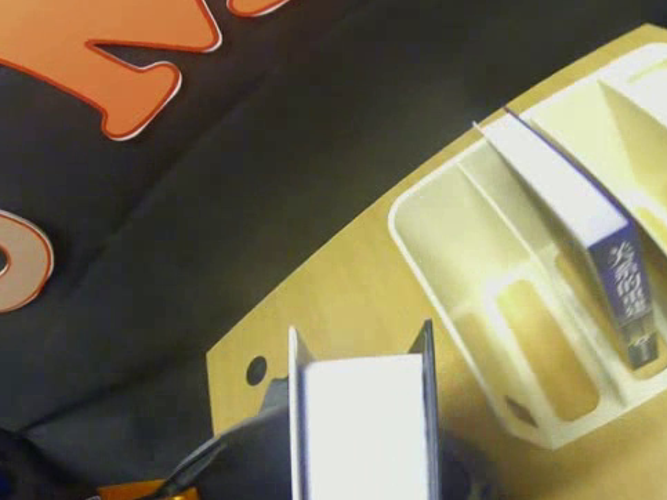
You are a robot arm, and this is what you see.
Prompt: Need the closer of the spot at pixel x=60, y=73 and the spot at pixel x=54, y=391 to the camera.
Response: The spot at pixel x=60, y=73

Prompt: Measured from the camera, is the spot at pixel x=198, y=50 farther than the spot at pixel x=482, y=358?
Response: Yes

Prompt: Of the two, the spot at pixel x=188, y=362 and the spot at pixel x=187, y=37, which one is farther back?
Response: The spot at pixel x=188, y=362

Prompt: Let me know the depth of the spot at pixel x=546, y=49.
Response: 535 millimetres

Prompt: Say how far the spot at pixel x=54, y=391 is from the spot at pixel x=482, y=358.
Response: 890 millimetres

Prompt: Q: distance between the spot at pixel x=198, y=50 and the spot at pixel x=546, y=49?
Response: 463 millimetres

